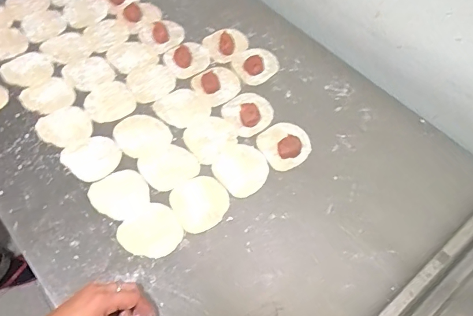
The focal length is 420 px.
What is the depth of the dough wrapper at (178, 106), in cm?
67.7
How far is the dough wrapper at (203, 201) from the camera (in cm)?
57.7
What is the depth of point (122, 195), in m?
0.576
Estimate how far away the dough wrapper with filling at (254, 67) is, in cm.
73.6
